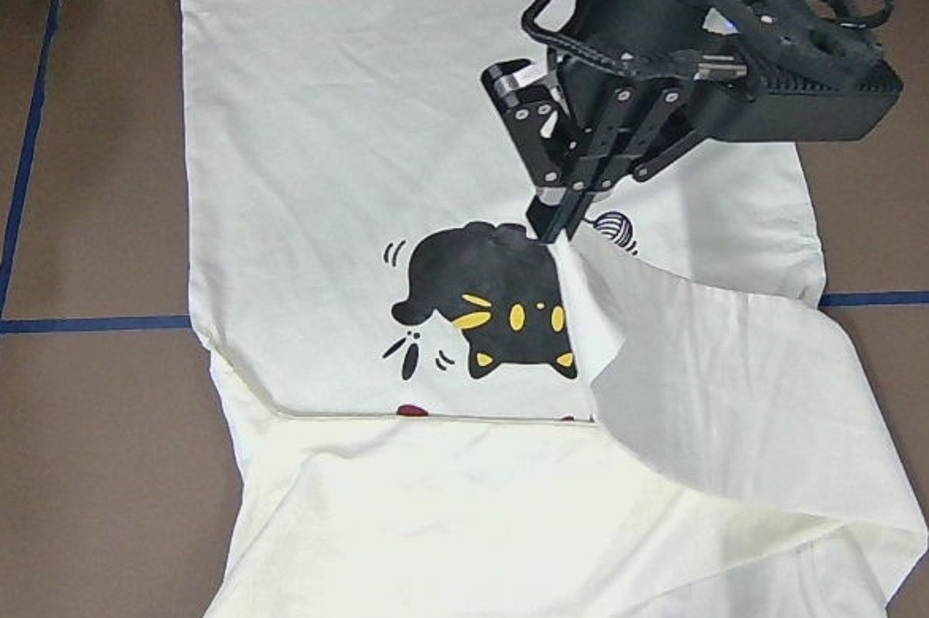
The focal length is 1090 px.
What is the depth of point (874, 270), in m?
0.862
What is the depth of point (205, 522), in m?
0.758
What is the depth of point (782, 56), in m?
0.368
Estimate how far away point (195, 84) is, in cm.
89.6
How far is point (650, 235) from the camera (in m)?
0.860
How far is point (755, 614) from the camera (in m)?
0.749
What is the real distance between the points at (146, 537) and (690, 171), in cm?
47.7
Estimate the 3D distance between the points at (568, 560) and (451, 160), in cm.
31.8
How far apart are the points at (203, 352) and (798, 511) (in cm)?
44.2
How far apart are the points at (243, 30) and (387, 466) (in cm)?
39.2
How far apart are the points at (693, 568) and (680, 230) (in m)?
0.251
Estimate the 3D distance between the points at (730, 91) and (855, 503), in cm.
49.4
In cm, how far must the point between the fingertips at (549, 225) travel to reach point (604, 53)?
12.3
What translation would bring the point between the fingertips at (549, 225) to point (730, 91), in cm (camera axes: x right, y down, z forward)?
6.9, -5.4, -17.3
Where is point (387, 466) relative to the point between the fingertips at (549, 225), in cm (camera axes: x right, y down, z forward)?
-12.5, 18.1, 23.0
